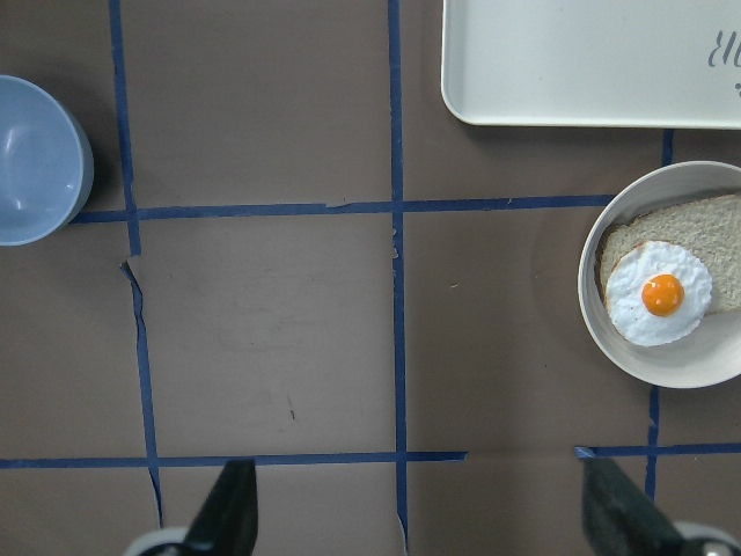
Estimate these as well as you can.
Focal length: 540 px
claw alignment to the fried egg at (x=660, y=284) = Right 9.0 in / up 0.8 in
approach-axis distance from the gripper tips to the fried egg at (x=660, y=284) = 11.9 in
